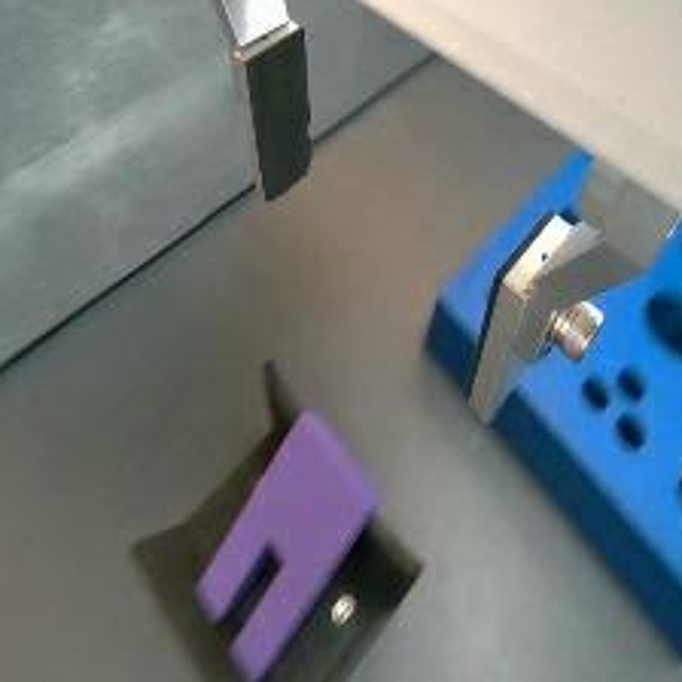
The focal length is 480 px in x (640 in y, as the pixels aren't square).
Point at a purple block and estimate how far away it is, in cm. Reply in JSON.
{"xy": [315, 497], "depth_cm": 24.5}
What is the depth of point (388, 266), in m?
0.396
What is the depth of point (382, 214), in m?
0.416
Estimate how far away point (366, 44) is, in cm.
45.9
